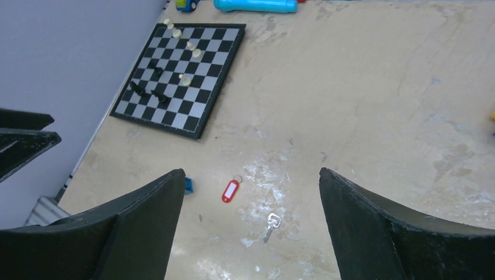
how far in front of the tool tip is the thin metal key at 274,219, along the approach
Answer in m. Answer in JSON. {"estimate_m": 0.134}
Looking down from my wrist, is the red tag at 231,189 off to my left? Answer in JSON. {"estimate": true}
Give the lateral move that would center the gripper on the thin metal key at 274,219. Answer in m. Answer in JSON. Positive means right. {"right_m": 0.042}
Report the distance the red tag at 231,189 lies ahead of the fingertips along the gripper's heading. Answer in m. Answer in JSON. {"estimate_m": 0.201}
